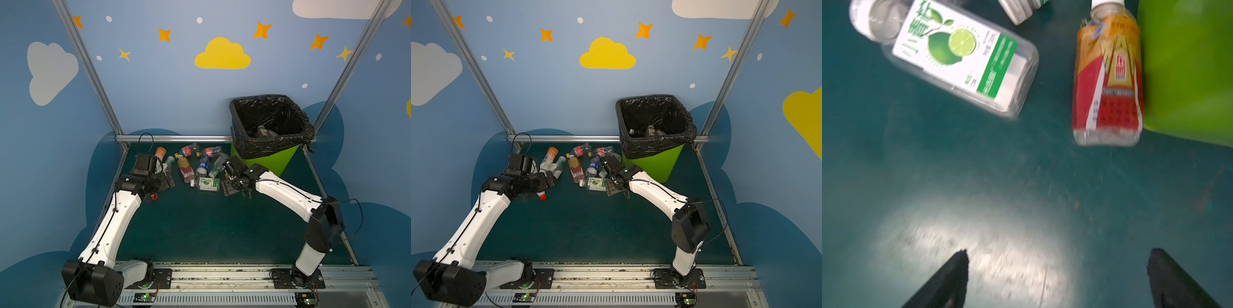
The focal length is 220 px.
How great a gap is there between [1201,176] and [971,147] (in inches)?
9.72

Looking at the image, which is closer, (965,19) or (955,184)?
(965,19)

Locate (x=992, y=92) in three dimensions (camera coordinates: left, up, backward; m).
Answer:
(0.029, 0.050, -0.192)

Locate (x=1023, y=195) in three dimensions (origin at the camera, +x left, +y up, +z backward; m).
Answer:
(0.003, -0.039, -0.238)

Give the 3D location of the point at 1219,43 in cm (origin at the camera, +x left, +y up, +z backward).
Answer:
(-10.1, 5.4, -10.3)

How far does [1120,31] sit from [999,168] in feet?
0.538

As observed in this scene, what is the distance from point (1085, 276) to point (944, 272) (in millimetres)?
194

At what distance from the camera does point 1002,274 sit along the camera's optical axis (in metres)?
0.244

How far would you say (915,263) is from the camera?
24.9 centimetres

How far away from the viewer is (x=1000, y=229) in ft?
0.793

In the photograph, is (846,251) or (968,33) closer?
(968,33)

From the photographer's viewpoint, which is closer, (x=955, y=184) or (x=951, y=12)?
(x=951, y=12)

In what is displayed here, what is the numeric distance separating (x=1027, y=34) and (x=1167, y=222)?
23.9 centimetres

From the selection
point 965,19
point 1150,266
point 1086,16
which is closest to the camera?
point 1150,266

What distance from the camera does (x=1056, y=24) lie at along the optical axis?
22.8 centimetres

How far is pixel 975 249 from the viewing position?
0.801ft

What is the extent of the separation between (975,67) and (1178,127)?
0.576ft

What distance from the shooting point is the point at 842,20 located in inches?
9.53

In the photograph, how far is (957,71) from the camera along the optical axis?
19.5 cm

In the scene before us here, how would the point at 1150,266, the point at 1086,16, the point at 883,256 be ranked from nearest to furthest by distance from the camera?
the point at 1150,266
the point at 1086,16
the point at 883,256

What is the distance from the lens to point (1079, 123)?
0.594 feet

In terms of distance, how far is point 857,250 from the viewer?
25.2 cm

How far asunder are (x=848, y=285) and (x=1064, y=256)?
0.215m
